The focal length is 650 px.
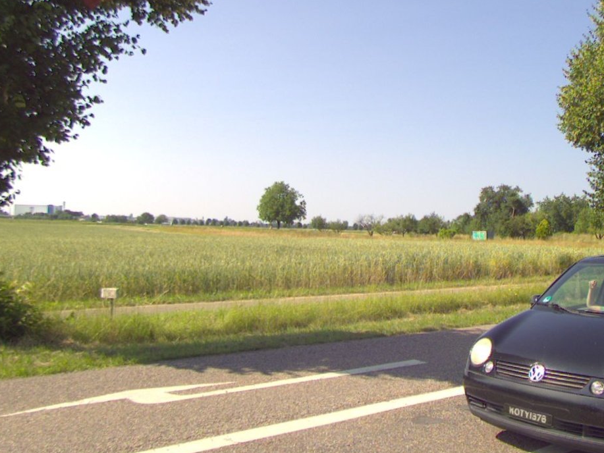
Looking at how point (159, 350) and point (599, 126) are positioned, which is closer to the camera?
point (159, 350)

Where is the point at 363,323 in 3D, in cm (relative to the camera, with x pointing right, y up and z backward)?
(107, -163, -1125)

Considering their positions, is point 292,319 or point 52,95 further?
point 292,319

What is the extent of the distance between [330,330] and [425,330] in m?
1.66

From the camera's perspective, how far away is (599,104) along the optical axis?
19508mm

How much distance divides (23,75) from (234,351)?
451 cm

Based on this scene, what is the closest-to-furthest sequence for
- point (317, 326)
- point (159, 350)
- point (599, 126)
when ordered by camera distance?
point (159, 350) → point (317, 326) → point (599, 126)

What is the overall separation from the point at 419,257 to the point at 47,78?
1601 cm

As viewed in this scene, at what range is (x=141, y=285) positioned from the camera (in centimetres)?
1643

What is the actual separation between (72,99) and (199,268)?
8798 millimetres

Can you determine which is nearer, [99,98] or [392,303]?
[99,98]

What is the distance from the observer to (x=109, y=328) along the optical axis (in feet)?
33.1

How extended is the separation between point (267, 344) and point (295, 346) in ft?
1.43

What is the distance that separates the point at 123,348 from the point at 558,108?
1759 centimetres

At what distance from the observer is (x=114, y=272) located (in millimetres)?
16140

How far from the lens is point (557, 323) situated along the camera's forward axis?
4.86 metres

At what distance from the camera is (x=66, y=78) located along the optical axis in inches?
363

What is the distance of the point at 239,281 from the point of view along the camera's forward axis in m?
18.0

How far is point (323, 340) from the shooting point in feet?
32.0

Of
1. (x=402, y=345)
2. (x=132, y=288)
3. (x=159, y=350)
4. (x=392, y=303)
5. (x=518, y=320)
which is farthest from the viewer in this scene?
(x=132, y=288)

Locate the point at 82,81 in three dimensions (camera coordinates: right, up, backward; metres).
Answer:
(-3.13, 1.99, -9.65)

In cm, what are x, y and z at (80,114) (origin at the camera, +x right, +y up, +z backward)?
(-327, 159, -999)

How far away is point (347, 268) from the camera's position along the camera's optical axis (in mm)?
20448
